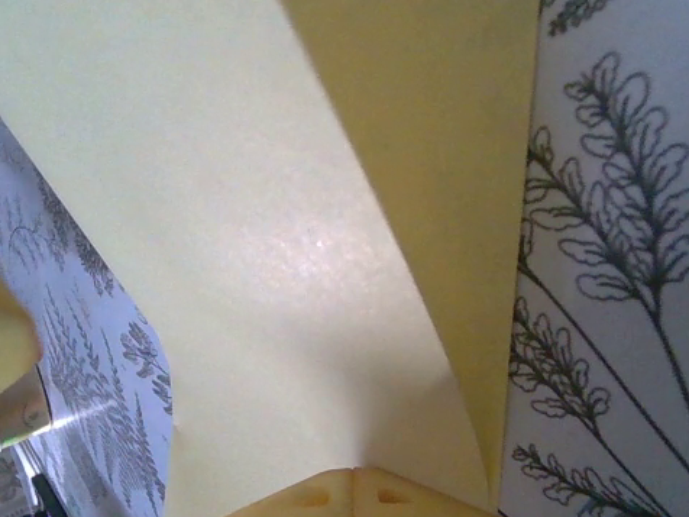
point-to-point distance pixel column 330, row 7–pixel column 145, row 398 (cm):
15
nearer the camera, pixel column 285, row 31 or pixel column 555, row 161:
pixel column 555, row 161
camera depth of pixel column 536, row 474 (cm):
6
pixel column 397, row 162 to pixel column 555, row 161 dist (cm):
2
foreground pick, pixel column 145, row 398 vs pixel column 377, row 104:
pixel column 377, row 104
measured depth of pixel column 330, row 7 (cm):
7
